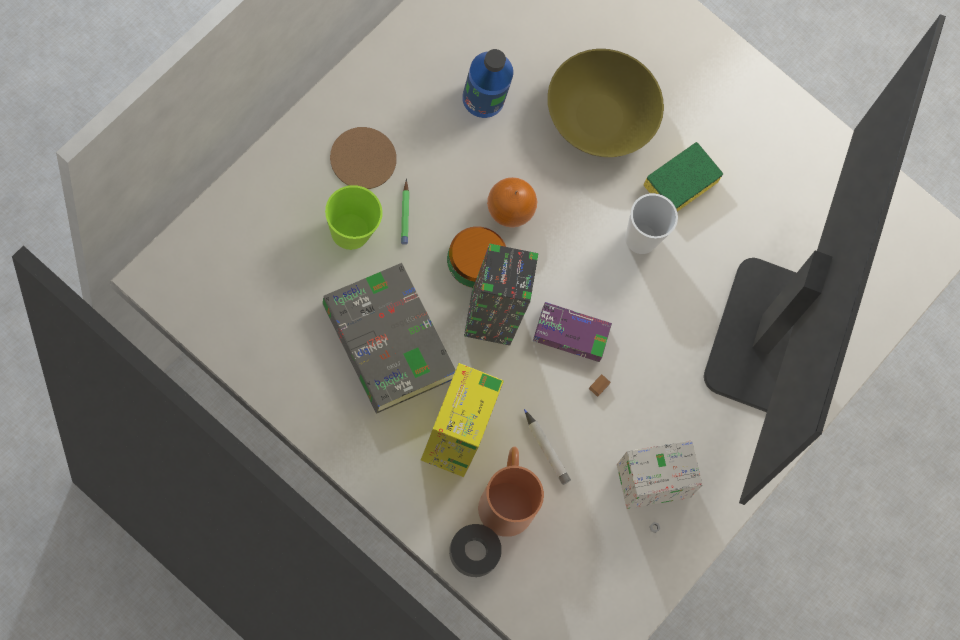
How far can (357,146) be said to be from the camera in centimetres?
294.3

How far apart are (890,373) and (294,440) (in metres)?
1.455

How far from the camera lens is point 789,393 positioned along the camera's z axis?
2629mm

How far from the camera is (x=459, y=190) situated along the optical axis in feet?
9.664

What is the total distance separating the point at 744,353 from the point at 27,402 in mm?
1372

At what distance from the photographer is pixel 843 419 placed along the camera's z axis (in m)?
3.774

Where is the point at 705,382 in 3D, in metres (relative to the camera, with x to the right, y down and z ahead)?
(0.324, 0.090, 2.894)

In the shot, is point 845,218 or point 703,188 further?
point 703,188

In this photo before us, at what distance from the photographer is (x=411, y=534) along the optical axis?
2774 millimetres

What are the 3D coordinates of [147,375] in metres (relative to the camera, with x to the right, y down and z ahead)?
(-0.403, 0.067, 2.440)

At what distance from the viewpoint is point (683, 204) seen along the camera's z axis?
296.0 centimetres

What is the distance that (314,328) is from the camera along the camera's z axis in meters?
2.851

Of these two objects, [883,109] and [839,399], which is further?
[839,399]

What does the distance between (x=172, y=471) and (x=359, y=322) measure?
33.1cm

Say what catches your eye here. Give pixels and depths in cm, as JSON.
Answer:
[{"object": "box", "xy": [659, 474], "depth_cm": 276.7}, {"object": "block", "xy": [599, 385], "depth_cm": 286.4}]

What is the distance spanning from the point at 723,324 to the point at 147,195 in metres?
0.845

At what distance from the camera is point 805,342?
2652 mm

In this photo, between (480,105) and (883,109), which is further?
(480,105)
